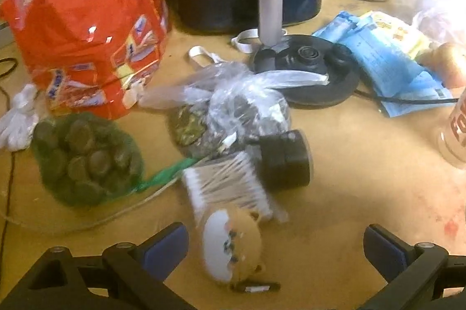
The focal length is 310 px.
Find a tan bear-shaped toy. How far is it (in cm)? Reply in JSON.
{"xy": [232, 246], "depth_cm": 23.8}
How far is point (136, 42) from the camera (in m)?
0.30
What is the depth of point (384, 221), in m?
0.31
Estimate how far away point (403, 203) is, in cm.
32.1
